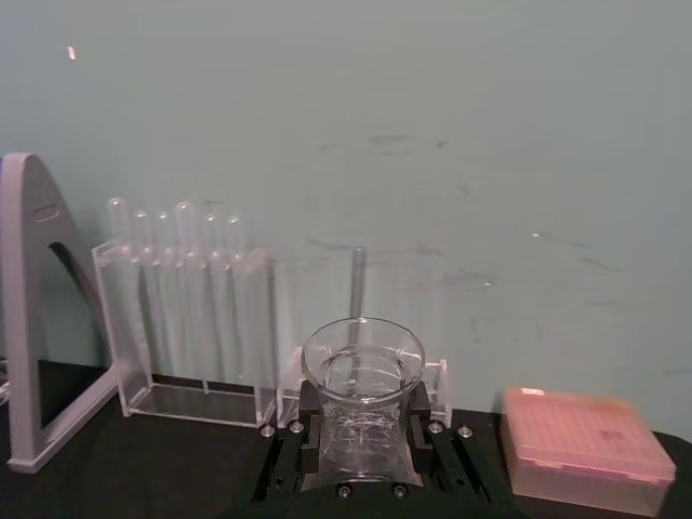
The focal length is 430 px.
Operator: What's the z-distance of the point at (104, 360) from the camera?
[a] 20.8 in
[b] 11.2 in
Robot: [a]
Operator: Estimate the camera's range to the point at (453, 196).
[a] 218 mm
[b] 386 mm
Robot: [b]
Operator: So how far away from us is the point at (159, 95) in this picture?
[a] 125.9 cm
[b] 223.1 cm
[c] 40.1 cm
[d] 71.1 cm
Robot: [c]
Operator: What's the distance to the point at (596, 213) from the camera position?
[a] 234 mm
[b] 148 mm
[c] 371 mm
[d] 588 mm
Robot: [c]
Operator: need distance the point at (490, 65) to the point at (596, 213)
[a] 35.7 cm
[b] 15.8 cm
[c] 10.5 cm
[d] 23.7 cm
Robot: [b]
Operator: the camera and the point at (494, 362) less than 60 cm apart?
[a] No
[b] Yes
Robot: [b]
